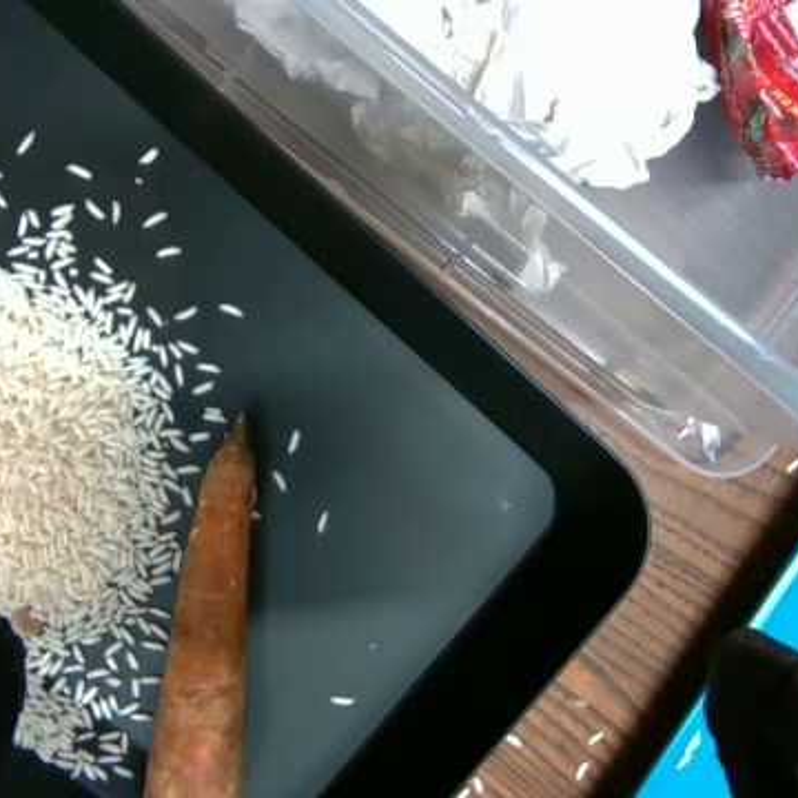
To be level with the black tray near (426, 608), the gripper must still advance 105 mm.
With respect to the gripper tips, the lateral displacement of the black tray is 19 mm to the right.
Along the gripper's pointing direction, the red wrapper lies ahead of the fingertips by 166 mm.
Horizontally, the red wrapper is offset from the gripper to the right.
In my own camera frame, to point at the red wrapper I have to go up.
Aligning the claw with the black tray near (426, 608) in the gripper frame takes 19 mm to the right and 87 mm down.
